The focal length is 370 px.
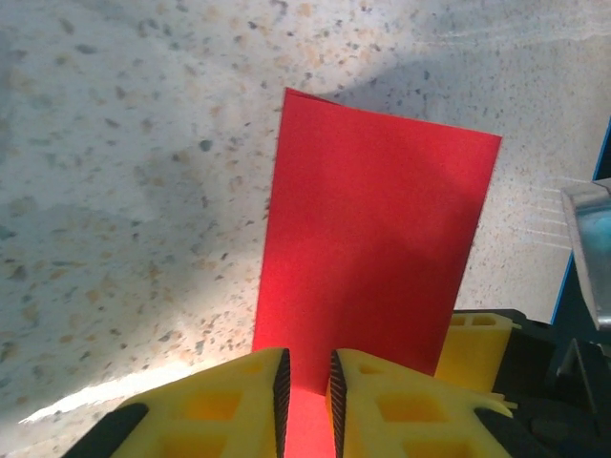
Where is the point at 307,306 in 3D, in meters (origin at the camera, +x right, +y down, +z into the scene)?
(0.001, 0.026, 0.122)

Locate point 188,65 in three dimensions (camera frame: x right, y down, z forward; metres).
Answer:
(-0.027, -0.038, 0.087)

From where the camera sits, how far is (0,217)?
69 mm

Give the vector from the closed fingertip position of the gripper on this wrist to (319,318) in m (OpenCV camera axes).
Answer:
(0.003, -0.005, 0.029)

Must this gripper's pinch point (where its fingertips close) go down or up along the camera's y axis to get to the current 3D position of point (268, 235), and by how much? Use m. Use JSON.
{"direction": "up", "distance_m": 0.032}

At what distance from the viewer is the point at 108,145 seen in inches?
3.10

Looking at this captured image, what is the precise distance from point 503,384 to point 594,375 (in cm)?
4.1

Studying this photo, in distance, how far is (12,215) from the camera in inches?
2.75

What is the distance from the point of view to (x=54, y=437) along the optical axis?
85 millimetres

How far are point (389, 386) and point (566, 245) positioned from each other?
541 millimetres

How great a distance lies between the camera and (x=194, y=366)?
0.108 m

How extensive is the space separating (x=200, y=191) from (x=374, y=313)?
6.7 cm

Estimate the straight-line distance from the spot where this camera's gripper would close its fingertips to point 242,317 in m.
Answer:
0.032

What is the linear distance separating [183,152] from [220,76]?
0.070ft

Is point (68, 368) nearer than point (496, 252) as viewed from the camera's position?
Yes

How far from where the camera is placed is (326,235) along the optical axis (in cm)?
11.6

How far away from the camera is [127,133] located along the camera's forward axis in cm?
8.1

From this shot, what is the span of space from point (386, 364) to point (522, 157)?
26.0cm

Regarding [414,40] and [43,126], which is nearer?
[43,126]

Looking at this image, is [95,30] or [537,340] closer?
[95,30]

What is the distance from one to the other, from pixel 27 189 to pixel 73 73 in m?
0.024

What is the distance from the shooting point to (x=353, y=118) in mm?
110

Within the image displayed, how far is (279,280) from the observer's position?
119 millimetres

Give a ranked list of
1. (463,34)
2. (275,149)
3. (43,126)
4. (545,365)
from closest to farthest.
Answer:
(43,126), (275,149), (545,365), (463,34)

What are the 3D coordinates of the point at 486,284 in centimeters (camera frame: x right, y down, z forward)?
(14.0, 4.4, 28.6)

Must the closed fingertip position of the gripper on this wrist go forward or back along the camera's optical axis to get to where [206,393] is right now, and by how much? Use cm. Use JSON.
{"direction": "back", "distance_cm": 2.4}

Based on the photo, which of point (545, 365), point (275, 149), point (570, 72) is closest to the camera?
point (275, 149)
